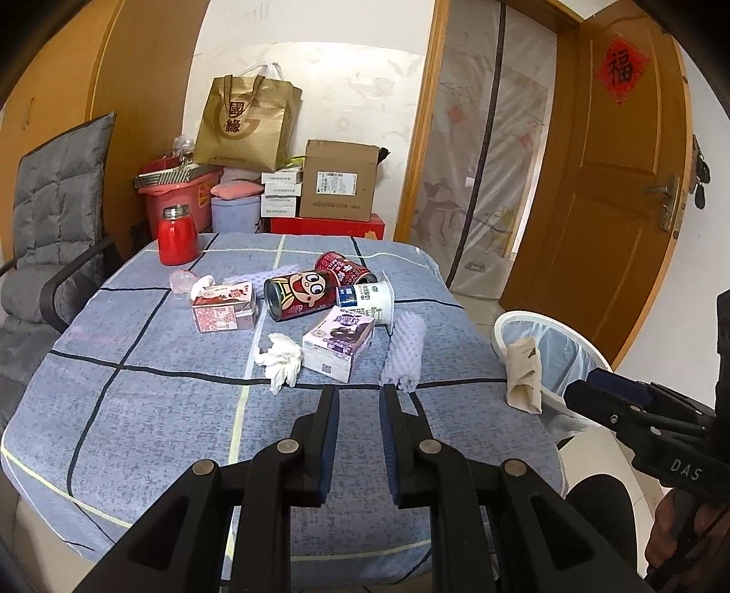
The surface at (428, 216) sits 136.8 cm from the camera.
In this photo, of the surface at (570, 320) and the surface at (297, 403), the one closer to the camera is the surface at (297, 403).
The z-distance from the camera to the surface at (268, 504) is 5.3 cm.
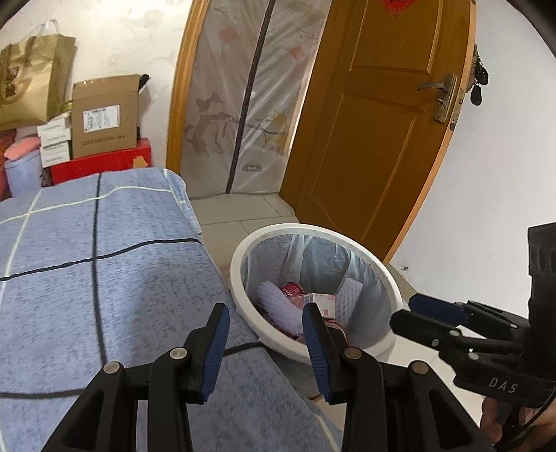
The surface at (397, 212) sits 71.3 cm from the camera.
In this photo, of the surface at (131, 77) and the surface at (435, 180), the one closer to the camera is the surface at (131, 77).
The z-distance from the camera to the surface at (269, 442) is 11.6 cm.
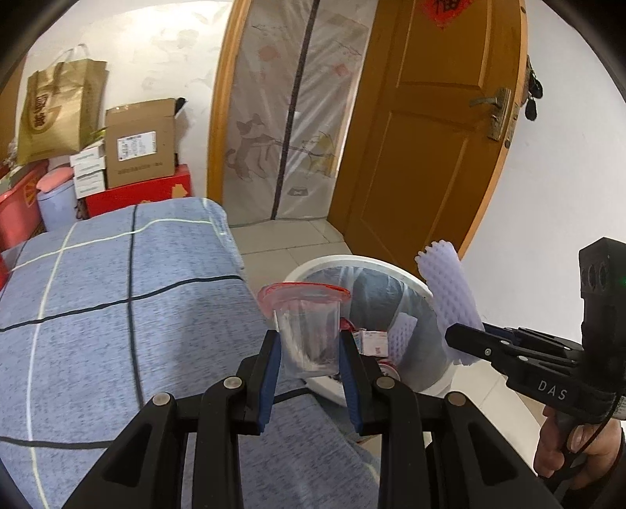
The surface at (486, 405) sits 70.4 cm from the camera.
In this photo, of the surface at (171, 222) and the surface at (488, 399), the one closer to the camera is the surface at (171, 222).
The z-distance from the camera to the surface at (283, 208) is 148.7 cm.
